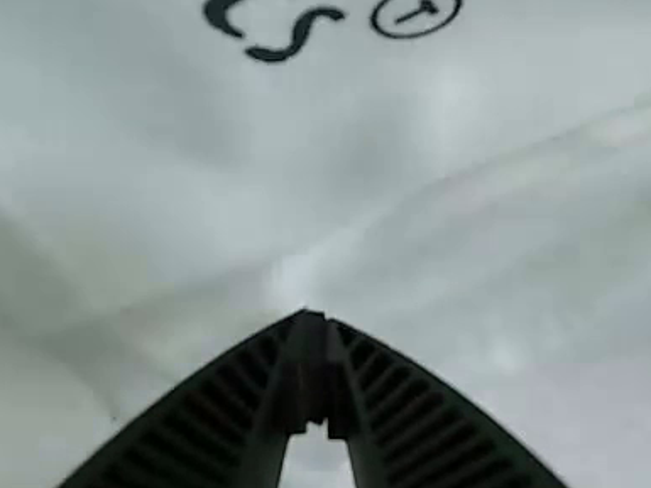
Operator: what is distance of the spot at (22,200) to the camera
Reply in plain English.
Robot: 14.1 centimeters.
Operator: Between the spot at (98,429) and the spot at (399,385), which is at greater depth? Reply in plain English.
Robot: Looks like the spot at (98,429).
Operator: For this image, determine the depth of the spot at (93,108). Reply in plain English.
Robot: 13.9 centimeters.
Operator: How far into the scene is the spot at (53,269), counting from the camera? Reply in plain English.
Robot: Approximately 14.5 centimeters.
